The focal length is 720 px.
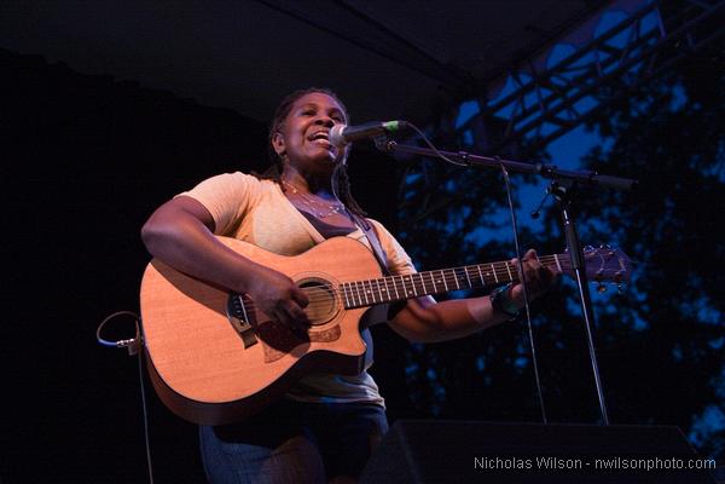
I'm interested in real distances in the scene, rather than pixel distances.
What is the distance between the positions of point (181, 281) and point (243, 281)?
253 millimetres

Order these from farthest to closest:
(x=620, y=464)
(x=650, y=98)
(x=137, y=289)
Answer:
(x=650, y=98)
(x=137, y=289)
(x=620, y=464)

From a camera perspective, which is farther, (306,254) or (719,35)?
(719,35)

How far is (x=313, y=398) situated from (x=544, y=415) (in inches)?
30.8

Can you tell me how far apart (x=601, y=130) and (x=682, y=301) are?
2549 mm

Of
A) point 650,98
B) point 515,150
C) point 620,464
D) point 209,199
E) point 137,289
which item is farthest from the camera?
point 650,98

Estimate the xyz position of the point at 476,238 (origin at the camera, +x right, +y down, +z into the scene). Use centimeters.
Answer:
(159, -4, 1003)

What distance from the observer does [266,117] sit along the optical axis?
6996mm

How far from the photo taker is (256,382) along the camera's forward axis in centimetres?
233

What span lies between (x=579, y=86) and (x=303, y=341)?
465 cm

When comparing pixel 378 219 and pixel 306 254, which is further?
pixel 378 219

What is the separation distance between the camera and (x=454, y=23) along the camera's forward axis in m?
5.82

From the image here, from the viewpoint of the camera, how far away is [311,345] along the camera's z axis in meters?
2.47

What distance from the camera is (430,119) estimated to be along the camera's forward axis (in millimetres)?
7008

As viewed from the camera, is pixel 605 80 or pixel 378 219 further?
pixel 378 219

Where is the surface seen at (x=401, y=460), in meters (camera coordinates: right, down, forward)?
(0.09, 0.48, 1.60)

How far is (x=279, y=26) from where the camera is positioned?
227 inches

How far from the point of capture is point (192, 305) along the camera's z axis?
253cm

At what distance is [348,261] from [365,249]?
4.0 inches

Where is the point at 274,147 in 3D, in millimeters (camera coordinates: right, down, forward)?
(-432, -468, 3551)

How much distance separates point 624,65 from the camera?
19.4 ft

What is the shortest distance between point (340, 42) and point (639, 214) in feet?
14.1

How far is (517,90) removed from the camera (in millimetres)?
6531
